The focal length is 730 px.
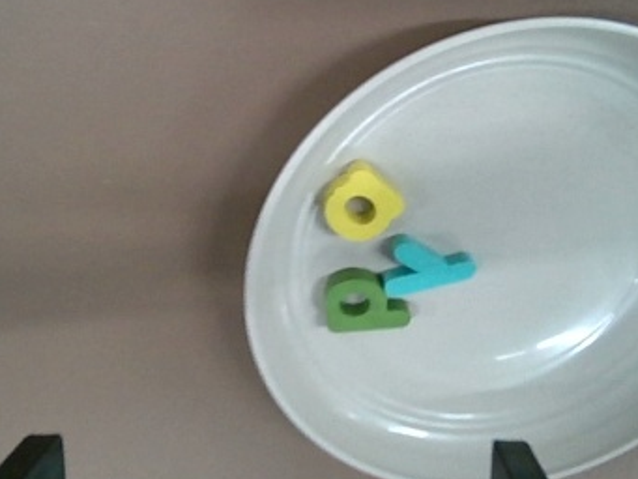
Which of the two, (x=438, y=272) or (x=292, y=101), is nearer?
(x=292, y=101)

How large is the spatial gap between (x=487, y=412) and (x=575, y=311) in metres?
0.058

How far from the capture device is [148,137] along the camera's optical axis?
248 millimetres

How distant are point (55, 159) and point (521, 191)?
6.54 inches

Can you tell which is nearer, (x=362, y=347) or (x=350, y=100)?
(x=350, y=100)

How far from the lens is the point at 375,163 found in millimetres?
253

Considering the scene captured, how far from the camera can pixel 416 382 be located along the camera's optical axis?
304mm

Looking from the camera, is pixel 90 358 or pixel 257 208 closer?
pixel 257 208

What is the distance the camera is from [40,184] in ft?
0.831

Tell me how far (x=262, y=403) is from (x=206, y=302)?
56 millimetres

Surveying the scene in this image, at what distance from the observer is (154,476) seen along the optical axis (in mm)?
325

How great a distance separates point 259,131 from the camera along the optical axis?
0.821ft

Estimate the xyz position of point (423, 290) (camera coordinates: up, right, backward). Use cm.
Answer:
(-2.0, 4.1, -28.2)

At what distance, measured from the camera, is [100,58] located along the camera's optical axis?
23.3 cm

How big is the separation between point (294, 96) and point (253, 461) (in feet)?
0.551

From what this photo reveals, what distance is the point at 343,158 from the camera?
0.815 ft

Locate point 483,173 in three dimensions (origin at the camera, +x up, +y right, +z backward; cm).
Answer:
(2.4, 5.9, -26.0)

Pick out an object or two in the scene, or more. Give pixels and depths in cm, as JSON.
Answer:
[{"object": "beige plate", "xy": [629, 208], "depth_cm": 27.2}]
